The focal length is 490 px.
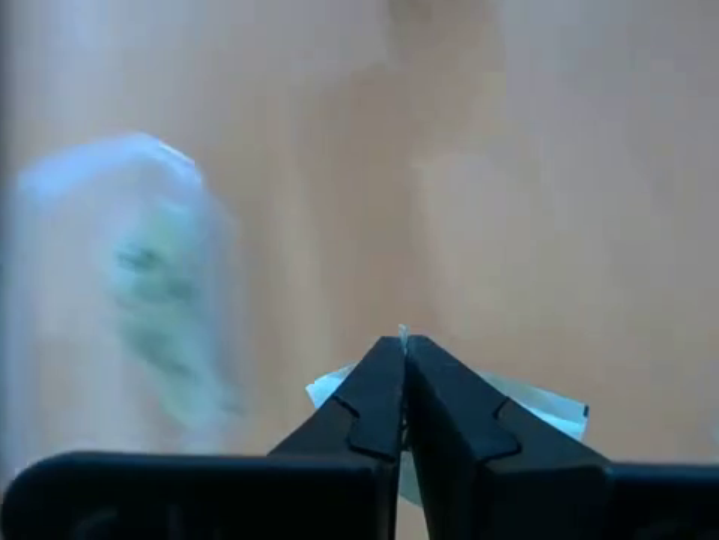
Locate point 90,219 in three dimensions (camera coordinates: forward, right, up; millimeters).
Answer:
(258, -147, 27)

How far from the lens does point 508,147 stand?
203 mm

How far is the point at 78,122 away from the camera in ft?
0.875

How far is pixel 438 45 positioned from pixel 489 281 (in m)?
0.108

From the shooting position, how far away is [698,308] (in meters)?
0.180

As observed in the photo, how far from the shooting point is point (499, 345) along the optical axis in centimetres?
19.6

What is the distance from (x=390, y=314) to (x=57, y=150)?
0.697 ft

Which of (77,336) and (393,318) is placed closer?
(393,318)

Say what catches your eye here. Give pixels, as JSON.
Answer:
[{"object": "pale packet", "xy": [537, 405]}]

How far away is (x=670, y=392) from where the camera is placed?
0.179 metres

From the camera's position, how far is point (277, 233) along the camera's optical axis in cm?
22.8

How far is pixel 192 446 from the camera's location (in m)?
0.226

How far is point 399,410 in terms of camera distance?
7.0 cm

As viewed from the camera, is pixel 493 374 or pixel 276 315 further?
pixel 276 315

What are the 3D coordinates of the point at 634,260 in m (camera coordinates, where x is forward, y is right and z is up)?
(0.188, 0.105, 0.004)

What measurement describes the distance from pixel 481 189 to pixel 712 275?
0.089m

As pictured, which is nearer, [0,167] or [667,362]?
[667,362]

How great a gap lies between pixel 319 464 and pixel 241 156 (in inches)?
8.70
